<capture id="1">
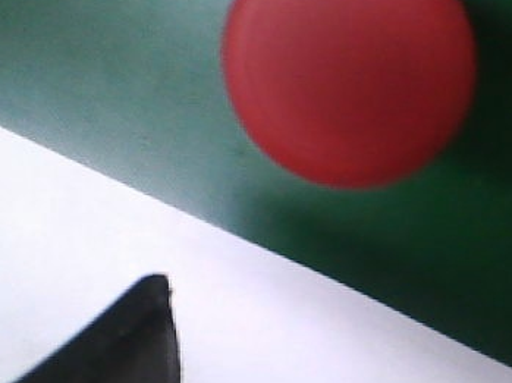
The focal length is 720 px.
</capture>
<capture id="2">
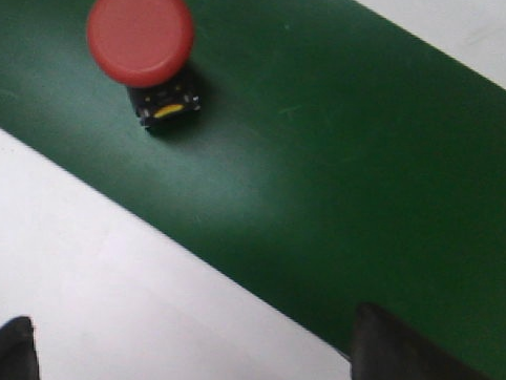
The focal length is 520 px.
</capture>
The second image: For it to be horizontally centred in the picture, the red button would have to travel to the right.
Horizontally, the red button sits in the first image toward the right.
